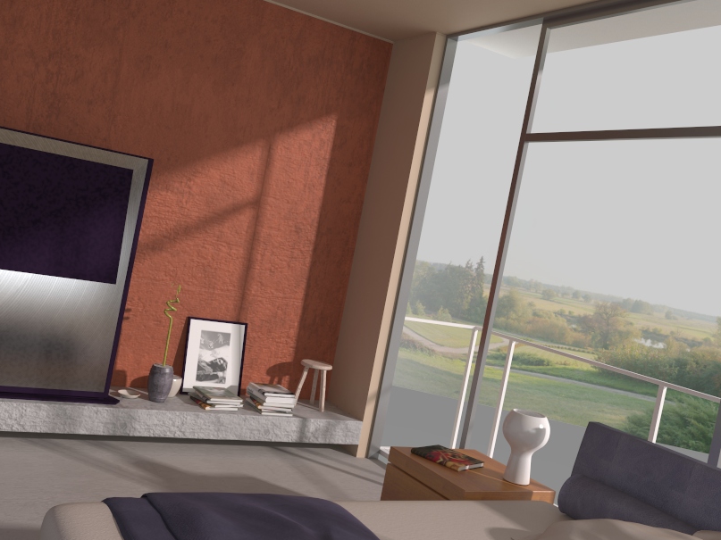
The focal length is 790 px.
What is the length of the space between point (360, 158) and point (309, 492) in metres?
2.64

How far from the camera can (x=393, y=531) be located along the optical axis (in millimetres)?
2850

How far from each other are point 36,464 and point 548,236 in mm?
19200

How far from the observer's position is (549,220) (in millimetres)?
22150

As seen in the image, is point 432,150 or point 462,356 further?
point 462,356

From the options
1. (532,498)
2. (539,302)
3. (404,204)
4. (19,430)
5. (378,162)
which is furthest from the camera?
(539,302)

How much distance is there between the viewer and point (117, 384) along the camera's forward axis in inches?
215

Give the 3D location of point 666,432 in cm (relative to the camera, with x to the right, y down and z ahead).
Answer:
(827, 441, 2172)

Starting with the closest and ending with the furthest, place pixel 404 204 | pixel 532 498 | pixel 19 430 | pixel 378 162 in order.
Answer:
pixel 532 498 < pixel 19 430 < pixel 404 204 < pixel 378 162

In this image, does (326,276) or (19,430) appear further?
(326,276)

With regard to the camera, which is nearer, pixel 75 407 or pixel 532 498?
pixel 532 498

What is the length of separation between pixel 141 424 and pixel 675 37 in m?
20.6

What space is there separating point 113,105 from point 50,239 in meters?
1.07

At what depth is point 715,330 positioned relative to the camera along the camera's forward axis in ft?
70.6

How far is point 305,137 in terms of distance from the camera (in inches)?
234

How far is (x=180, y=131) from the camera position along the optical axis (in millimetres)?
5473

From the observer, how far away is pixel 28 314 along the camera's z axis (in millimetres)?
4684

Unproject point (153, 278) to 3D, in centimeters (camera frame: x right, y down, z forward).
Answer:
(-145, 6, 550)

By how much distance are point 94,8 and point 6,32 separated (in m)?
0.57

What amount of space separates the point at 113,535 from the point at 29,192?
9.48 ft

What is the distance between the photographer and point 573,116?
22042mm

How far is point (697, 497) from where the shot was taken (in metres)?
3.12

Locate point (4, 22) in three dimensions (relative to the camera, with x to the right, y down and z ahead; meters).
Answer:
(-2.20, -1.53, 4.84)
